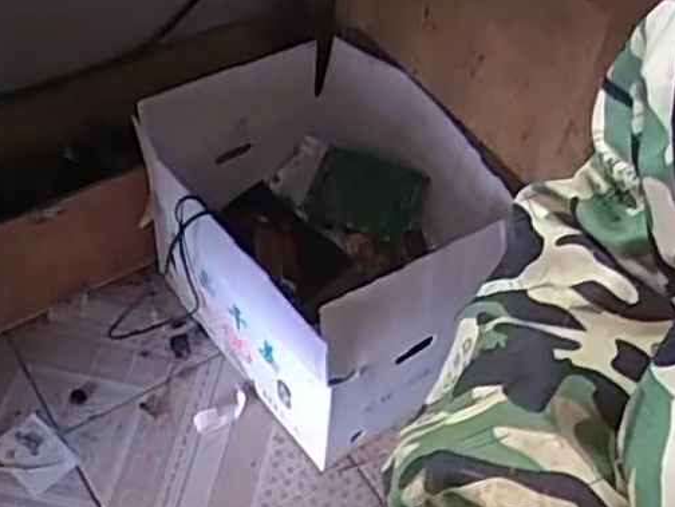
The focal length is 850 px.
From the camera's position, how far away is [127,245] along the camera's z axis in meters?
1.342

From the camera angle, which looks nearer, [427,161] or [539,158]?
[539,158]

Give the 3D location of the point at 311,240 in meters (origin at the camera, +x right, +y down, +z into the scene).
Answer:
(-0.037, -0.019, 1.217)

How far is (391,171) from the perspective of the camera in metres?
1.229

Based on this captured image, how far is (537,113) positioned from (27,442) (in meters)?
0.790

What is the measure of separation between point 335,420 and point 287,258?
0.843ft

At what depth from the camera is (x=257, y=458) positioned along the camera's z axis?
3.740 ft

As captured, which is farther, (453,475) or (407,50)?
(407,50)

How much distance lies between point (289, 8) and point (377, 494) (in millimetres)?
859

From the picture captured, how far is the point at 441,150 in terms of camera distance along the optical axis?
1.148 meters

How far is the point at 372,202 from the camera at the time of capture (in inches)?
48.61

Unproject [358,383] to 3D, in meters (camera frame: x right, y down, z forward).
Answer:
(0.025, 0.154, 1.003)

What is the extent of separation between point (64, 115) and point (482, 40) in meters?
0.772

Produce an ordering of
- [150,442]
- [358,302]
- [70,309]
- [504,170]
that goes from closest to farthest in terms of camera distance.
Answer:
[358,302], [504,170], [150,442], [70,309]

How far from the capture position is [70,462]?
1.128 meters

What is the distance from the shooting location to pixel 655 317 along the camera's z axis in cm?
38.5

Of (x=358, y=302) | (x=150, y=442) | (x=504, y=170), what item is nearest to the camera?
(x=358, y=302)

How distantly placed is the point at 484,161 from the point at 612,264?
68.4 centimetres

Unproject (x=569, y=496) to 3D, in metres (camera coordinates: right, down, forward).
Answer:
(0.083, 0.087, 0.302)

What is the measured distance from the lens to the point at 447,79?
43.24 inches

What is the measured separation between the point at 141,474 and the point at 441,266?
0.498 meters

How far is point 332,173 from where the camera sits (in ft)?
4.238

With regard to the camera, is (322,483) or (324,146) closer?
(322,483)
